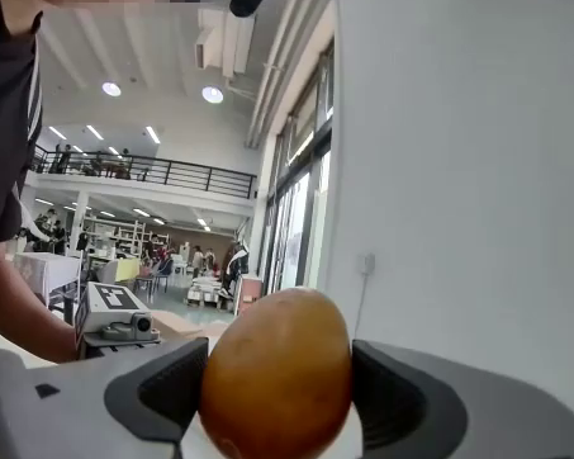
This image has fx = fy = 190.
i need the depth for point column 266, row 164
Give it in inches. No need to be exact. Approx. 166 inches
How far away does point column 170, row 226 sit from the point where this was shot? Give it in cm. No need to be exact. Approx. 520 centimeters
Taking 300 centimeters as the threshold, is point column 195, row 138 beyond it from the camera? Yep
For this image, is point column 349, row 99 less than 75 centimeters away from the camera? Nope
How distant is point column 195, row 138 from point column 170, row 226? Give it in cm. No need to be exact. Approx. 265 centimeters
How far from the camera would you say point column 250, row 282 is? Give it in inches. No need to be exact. Approx. 130 inches
